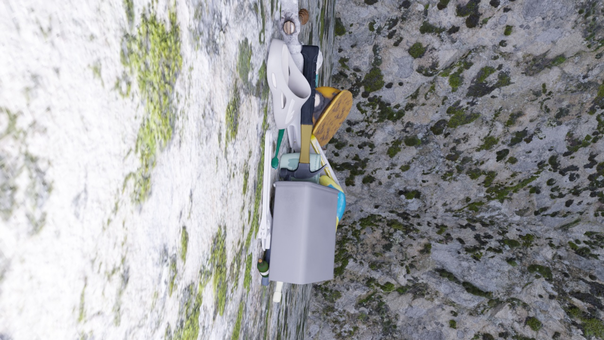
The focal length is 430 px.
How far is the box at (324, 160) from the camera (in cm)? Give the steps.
Edge pixels: (311, 136), (337, 185)
Physical size ~ 17.1 cm
Size in pixels = sqrt((337 - 311)**2 + (185 - 136)**2) = 55 px
Depth = focal length * physical size / size in pixels = 430 * 17.1 / 55 = 133.7 cm
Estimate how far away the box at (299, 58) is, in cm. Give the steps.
Edge pixels: (291, 55), (322, 55)
Physical size ~ 8.5 cm
Size in pixels = 322 - 291 = 31 px
Depth = focal length * physical size / size in pixels = 430 * 8.5 / 31 = 117.9 cm
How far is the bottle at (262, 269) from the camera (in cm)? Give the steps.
Edge pixels: (262, 259), (262, 277)
Physical size ~ 3.8 cm
Size in pixels = 277 - 259 = 18 px
Depth = focal length * physical size / size in pixels = 430 * 3.8 / 18 = 90.8 cm
